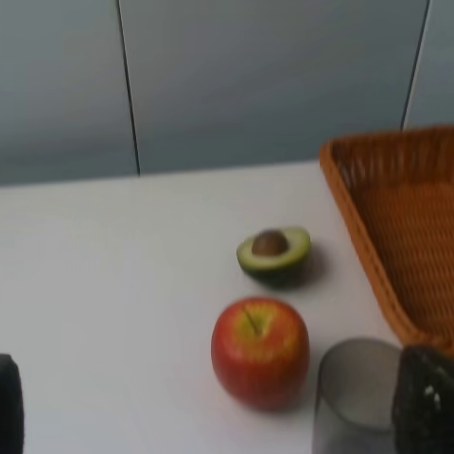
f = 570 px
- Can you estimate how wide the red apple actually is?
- From the image, the width of the red apple is estimated at 7.5 centimeters.
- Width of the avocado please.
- The true width of the avocado is 6.6 centimeters.
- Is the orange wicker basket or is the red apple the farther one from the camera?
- Of the two, the orange wicker basket and the red apple, the farther is the orange wicker basket.
